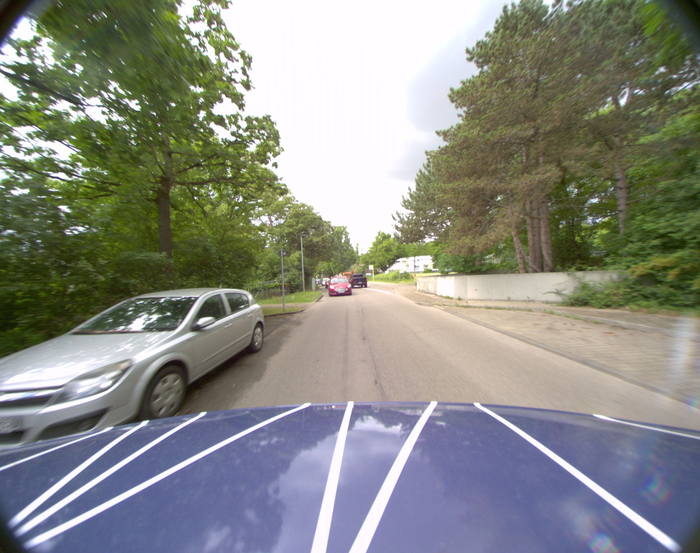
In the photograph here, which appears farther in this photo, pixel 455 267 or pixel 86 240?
pixel 455 267

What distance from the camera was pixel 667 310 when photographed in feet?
21.4

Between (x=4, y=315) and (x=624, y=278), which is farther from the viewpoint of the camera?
(x=624, y=278)

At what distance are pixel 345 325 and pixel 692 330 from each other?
810 cm

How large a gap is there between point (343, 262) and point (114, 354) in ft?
213

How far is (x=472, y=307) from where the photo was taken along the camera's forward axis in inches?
399

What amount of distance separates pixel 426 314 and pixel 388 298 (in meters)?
7.10

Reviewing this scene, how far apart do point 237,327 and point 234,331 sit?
0.46 feet

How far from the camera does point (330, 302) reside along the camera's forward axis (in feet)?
52.8

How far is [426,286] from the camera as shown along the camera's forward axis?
16.0m

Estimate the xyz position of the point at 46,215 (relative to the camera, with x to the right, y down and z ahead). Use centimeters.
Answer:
(-491, -103, 396)

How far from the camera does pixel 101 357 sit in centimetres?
268

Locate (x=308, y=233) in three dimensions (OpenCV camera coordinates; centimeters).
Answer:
(-495, -523, 2847)

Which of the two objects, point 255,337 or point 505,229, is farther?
point 505,229

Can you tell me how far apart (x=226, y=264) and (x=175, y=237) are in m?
2.40

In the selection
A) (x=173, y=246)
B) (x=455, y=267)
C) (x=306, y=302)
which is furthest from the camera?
(x=455, y=267)

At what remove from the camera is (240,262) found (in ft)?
33.2

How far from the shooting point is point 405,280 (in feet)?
122

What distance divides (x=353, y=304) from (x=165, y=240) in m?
9.27

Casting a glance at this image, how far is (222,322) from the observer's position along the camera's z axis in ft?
13.8

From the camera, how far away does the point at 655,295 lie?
6648mm

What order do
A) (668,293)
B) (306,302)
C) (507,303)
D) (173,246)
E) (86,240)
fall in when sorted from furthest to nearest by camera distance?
(306,302) > (507,303) > (173,246) > (668,293) > (86,240)

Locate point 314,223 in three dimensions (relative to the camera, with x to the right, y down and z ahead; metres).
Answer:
(-4.18, -6.34, 27.81)
